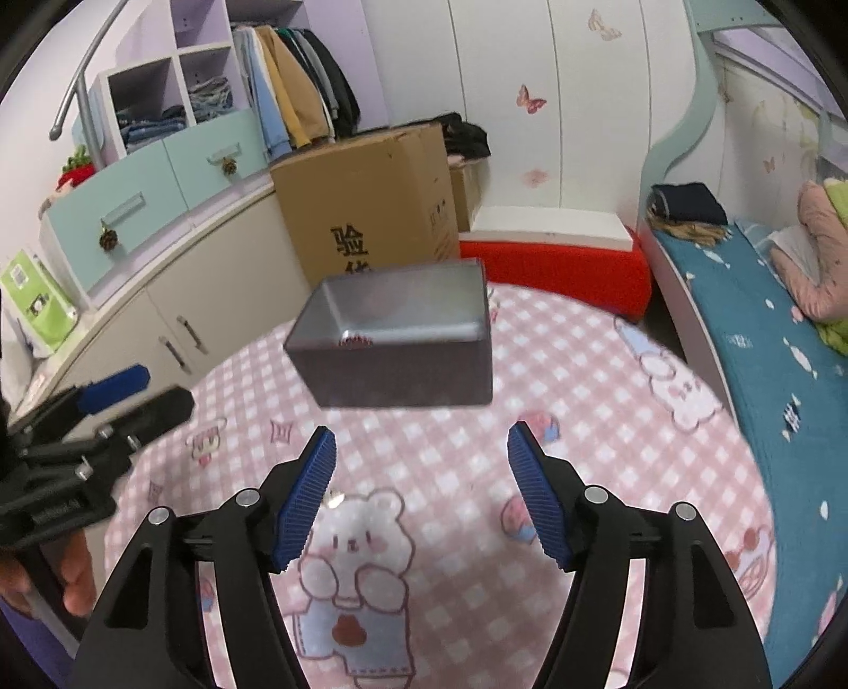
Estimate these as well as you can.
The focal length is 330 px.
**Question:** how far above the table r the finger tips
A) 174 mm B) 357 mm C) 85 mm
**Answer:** C

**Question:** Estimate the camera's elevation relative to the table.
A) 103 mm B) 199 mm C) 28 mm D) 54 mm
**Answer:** B

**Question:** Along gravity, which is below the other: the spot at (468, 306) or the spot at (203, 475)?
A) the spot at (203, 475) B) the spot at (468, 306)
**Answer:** A

